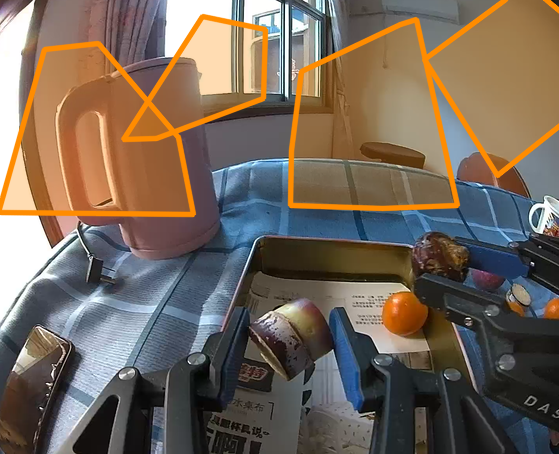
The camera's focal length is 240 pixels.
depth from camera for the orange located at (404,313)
Approx. 15.0 centimeters
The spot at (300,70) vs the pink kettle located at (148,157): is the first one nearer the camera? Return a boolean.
False
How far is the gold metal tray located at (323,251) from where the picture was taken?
Approx. 21.4 centimeters
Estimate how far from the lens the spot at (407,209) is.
Approx. 33.9 centimeters
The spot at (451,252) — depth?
Approx. 10.8 centimeters
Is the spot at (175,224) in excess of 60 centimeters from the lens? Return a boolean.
False
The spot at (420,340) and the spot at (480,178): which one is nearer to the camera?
The spot at (420,340)
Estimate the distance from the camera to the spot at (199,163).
Approx. 26.9 centimeters
